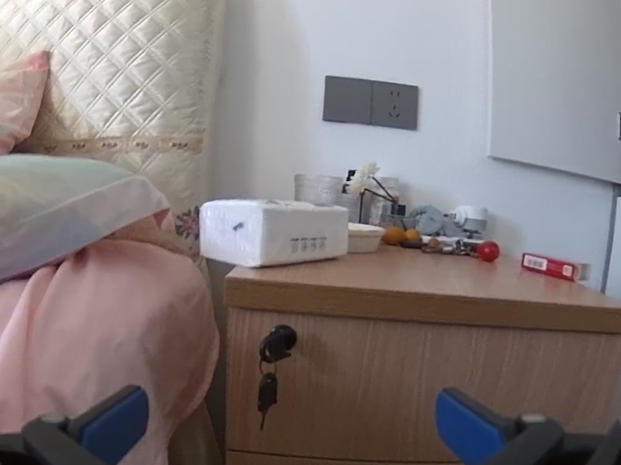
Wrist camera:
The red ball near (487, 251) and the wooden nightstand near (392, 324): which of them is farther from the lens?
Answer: red ball
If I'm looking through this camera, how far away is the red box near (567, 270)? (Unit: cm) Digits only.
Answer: 48.0
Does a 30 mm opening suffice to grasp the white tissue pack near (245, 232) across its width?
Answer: No.
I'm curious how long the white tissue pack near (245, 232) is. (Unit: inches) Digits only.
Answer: 6.2
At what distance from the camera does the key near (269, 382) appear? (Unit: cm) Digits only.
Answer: 35.6
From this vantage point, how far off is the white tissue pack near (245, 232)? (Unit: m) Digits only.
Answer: 0.399
